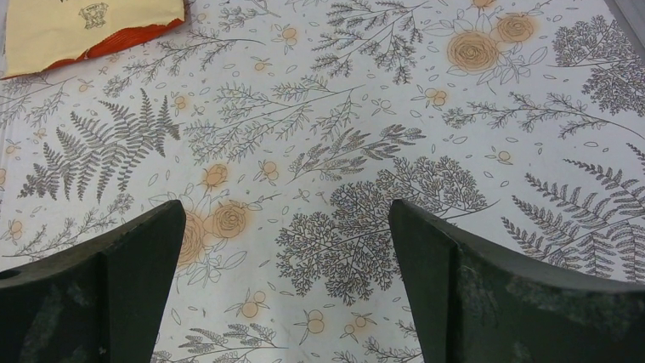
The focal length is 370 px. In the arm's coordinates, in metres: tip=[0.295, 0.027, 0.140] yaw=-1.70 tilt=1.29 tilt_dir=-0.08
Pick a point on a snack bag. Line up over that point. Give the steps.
Snack bag: pixel (95, 5)
Where the gripper would land: (321, 257)
Error right in the image ≈ -0.215 m
Error up in the image ≈ 0.251 m
Image right, in the arm's axes = (cos(yaw), sin(yaw)) = (cos(-1.70), sin(-1.70)) = (-0.129, -0.992)
Image up, in the arm's axes = (-sin(yaw), cos(yaw)) = (0.992, -0.129)
Move = error right * image right + error up * image up = -0.215 * (-0.129, -0.992) + 0.251 * (0.992, -0.129) = (0.277, 0.181) m
Target = tip + move = (0.295, 0.027) + (0.277, 0.181) = (0.572, 0.208) m
Length of the move = sqrt(0.277^2 + 0.181^2) = 0.331 m
Lined up before the move (within 0.02 m)? 0.331 >= 0.02, so no
